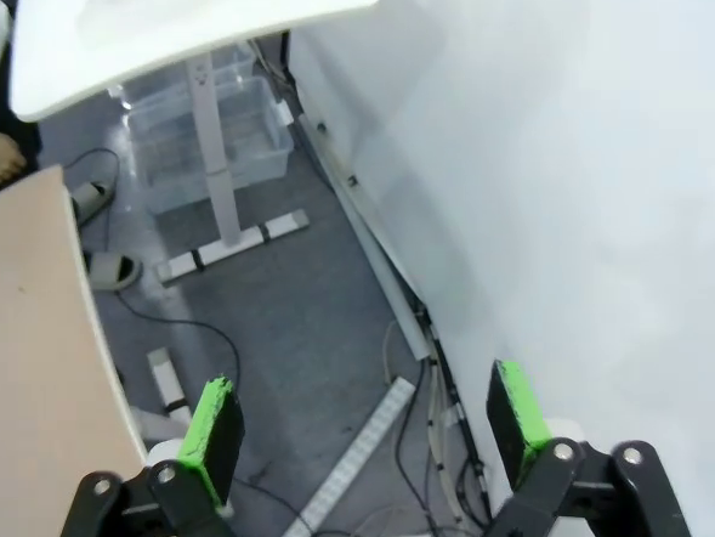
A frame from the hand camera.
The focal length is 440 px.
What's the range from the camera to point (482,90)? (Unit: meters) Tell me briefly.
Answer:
From the lens, point (482,90) is about 0.759 meters away.
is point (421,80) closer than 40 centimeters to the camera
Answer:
no
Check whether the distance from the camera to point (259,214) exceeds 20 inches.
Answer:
yes
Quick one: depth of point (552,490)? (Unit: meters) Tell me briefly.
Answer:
The distance between the lens and point (552,490) is 0.075 meters.
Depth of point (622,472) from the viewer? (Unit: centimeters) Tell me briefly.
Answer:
The distance from the camera to point (622,472) is 7.7 centimeters.
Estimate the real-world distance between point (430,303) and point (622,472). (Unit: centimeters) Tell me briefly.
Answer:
Measured in 3D, the distance from point (430,303) to point (622,472) is 119.5 centimeters.
